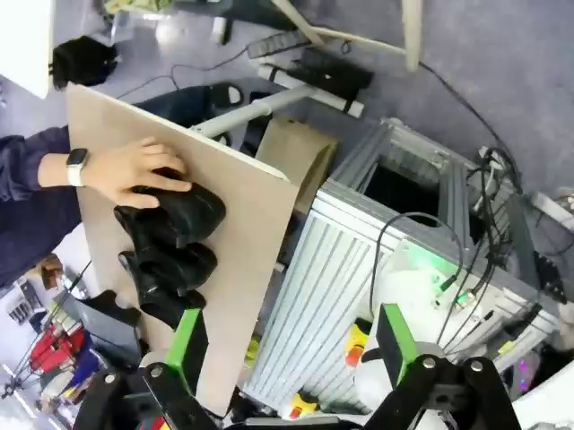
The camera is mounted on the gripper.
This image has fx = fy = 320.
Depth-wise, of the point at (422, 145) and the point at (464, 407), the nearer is the point at (464, 407).
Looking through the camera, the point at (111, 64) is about 159.7cm away.
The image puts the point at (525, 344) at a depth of 55.0cm.
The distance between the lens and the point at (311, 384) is 99.5cm.
